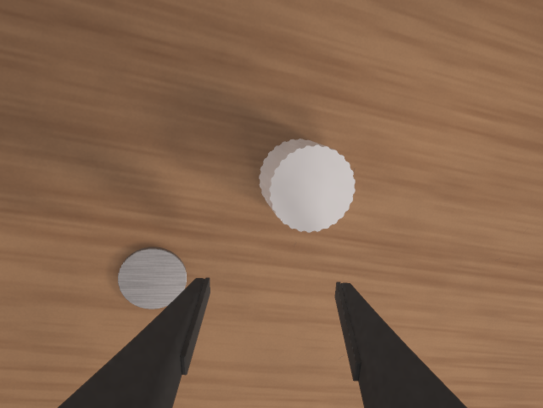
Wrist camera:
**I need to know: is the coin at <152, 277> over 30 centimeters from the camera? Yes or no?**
No

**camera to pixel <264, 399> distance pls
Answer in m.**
0.157 meters

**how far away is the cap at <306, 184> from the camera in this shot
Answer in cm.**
11.6 centimeters

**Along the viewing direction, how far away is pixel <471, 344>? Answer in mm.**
172 millimeters

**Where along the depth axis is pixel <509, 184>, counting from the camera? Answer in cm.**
15.3 centimeters

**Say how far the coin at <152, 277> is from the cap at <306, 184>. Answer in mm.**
63 millimeters

